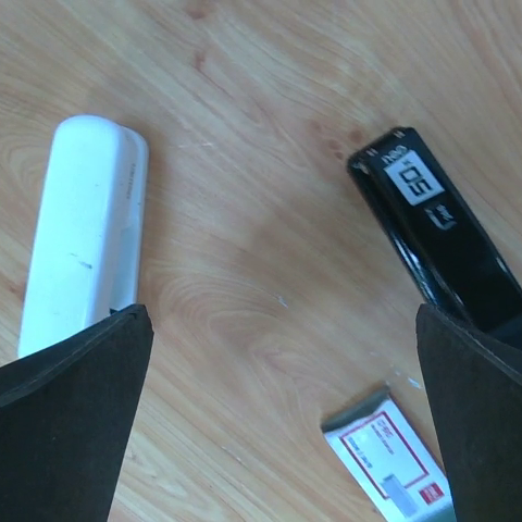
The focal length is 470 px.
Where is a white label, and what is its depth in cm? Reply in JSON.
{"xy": [414, 179], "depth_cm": 17.9}
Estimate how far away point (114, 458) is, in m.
0.116
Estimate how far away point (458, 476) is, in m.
0.111
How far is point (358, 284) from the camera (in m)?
0.227
